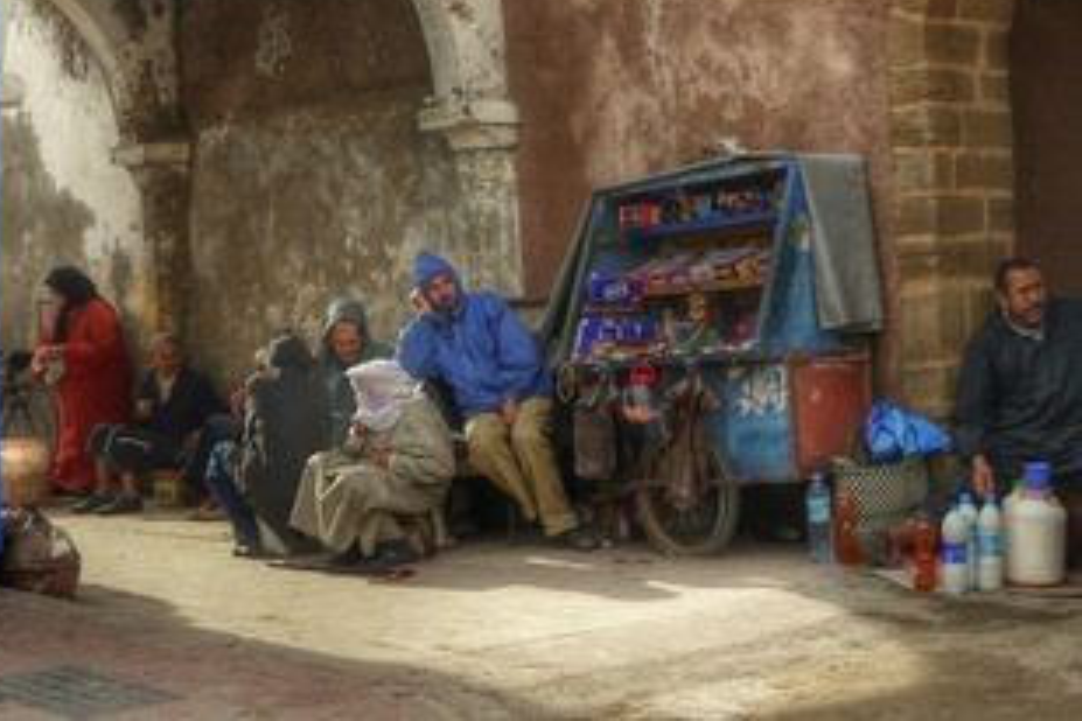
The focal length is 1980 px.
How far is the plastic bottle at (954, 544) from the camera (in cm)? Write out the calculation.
Edge pixels: (954, 506), (954, 595)
Physical size ≈ 35.3 cm
Apparent size = 595 − 506 = 89 px
Depth = focal length × physical size / apparent size = 1980 × 35.3 / 89 = 785.3 cm
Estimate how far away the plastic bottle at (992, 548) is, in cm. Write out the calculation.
Edge pixels: (990, 494), (989, 590)
Physical size ≈ 38.0 cm
Apparent size = √((990 − 989)² + (590 − 494)²) = 96 px
Depth = focal length × physical size / apparent size = 1980 × 38.0 / 96 = 783.8 cm
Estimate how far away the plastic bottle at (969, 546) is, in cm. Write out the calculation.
Edge pixels: (965, 492), (976, 587)
Physical size ≈ 38.3 cm
Apparent size = √((976 − 965)² + (587 − 492)²) = 96 px
Depth = focal length × physical size / apparent size = 1980 × 38.3 / 96 = 789.9 cm
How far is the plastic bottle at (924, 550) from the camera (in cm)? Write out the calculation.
Edge pixels: (926, 516), (926, 592)
Physical size ≈ 30.2 cm
Apparent size = 592 − 516 = 76 px
Depth = focal length × physical size / apparent size = 1980 × 30.2 / 76 = 786.8 cm
